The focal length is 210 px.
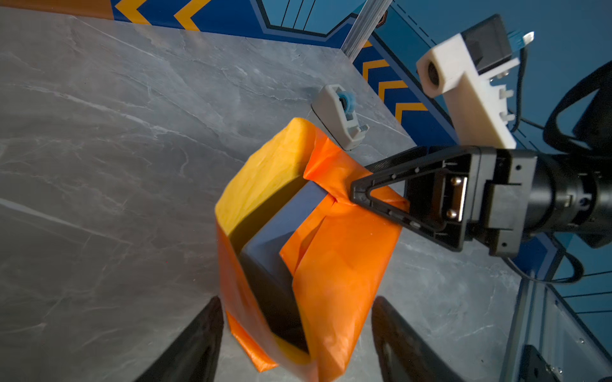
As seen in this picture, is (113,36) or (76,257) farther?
(113,36)

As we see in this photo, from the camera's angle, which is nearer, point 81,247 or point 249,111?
point 81,247

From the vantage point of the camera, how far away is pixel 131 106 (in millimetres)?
266

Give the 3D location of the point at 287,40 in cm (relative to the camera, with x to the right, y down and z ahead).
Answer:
(-2.8, -35.4, 55.2)

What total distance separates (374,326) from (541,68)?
0.63 metres

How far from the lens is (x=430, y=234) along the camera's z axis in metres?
0.15

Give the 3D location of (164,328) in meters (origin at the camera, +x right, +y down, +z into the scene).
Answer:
(-0.114, 0.113, 0.183)

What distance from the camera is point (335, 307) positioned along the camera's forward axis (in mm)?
112

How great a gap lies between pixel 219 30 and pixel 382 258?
1.667 feet

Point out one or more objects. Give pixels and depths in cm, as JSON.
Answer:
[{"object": "paper", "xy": [338, 271], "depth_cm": 12.7}, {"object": "tape dispenser", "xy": [341, 115], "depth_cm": 39.6}, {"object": "gift box", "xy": [281, 228], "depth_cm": 13.4}]

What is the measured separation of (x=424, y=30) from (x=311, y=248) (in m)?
0.66

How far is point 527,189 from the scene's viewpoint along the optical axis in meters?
0.13

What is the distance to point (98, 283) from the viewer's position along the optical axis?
17.8 centimetres

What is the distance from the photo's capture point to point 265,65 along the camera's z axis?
16.99 inches

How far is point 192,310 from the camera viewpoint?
0.646 ft

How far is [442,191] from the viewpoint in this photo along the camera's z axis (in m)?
0.15

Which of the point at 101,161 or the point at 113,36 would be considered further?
the point at 113,36

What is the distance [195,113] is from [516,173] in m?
0.34
